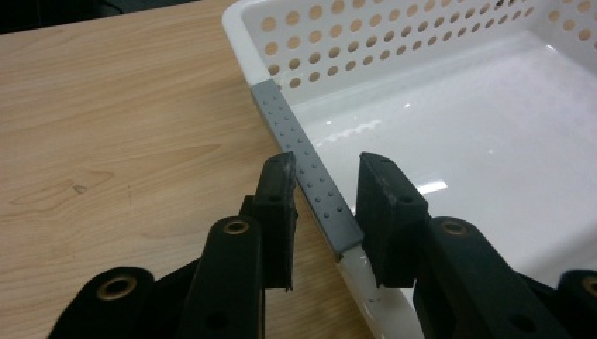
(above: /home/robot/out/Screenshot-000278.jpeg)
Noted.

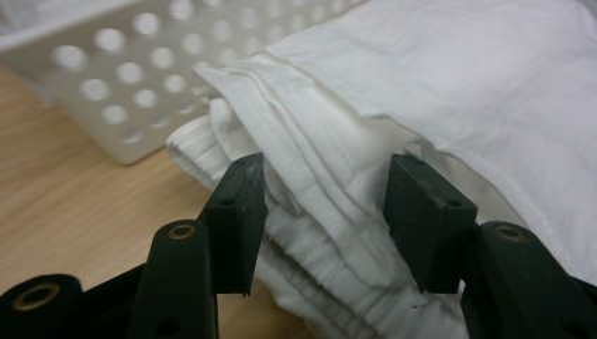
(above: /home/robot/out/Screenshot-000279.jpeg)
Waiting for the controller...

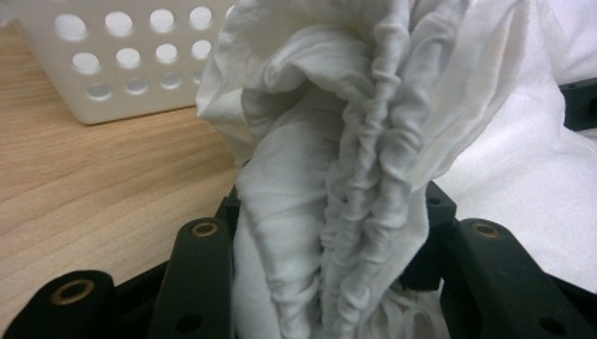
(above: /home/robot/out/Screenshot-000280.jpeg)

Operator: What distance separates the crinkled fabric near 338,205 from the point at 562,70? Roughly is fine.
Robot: 0.17 m.
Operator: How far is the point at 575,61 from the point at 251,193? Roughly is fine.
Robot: 0.19 m.
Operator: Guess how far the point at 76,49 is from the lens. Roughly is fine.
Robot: 0.11 m.
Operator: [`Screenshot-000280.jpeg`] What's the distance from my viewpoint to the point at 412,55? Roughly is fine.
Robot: 0.06 m.
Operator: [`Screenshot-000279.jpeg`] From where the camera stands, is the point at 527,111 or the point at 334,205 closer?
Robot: The point at 334,205.
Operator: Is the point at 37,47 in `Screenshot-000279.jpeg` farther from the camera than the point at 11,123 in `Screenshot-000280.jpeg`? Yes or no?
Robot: No.
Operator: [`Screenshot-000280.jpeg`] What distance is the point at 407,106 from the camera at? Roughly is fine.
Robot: 0.06 m.
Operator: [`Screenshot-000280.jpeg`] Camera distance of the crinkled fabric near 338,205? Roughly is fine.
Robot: 0.08 m.
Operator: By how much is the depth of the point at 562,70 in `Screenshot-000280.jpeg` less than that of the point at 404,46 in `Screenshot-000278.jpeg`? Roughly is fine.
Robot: 0.06 m.
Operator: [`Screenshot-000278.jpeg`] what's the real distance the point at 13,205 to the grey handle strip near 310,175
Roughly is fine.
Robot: 0.20 m.
